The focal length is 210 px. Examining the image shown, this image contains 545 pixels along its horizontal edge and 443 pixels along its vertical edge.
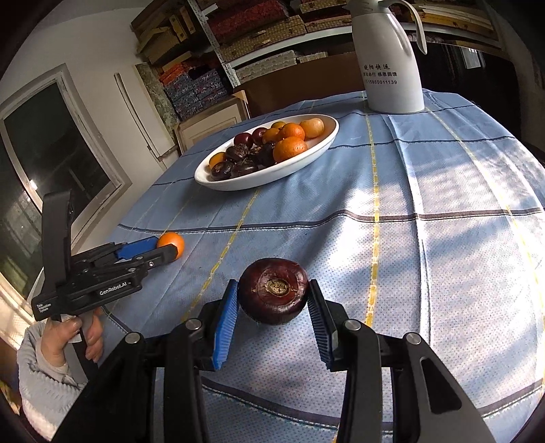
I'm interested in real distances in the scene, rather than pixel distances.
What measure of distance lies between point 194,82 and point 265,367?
1.698m

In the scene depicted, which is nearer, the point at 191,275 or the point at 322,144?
the point at 191,275

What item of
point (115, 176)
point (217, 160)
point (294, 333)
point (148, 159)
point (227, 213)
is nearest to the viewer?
point (294, 333)

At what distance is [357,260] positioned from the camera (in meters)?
0.154

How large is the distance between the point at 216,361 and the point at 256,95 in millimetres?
1378

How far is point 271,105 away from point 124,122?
103.3cm

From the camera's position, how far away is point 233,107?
1.145 meters

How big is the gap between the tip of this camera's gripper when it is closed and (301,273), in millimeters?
22

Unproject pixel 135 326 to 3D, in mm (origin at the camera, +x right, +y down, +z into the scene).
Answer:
(-160, 109, 186)

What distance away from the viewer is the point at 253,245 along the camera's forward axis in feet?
0.697

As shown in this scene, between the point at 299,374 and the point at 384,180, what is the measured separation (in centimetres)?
20.7

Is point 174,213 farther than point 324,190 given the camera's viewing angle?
Yes

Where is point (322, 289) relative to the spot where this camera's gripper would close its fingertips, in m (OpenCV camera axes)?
(0.034, 0.005, 0.016)

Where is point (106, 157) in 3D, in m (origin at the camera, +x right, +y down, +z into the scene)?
(-1.142, -0.506, 1.022)

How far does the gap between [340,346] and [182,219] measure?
311 mm

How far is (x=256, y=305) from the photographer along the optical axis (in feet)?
0.350

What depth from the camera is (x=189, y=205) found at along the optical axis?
34.4 cm

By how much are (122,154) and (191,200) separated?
1230 millimetres

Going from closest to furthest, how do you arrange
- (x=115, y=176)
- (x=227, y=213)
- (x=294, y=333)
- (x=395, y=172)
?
(x=294, y=333) → (x=395, y=172) → (x=227, y=213) → (x=115, y=176)

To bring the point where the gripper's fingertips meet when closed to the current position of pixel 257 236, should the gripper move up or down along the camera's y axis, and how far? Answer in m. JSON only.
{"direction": "up", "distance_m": 0.032}

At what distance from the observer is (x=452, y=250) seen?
120mm

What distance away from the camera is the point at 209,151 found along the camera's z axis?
1.851ft

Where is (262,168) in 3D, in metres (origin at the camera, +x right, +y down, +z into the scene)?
(-0.017, -0.097, 0.309)

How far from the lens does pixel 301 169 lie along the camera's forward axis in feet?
0.930

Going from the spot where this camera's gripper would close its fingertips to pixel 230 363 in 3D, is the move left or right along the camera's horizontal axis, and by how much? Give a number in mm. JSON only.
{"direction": "left", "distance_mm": 32}

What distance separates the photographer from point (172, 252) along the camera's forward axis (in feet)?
0.695

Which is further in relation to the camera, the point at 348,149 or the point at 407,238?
the point at 348,149
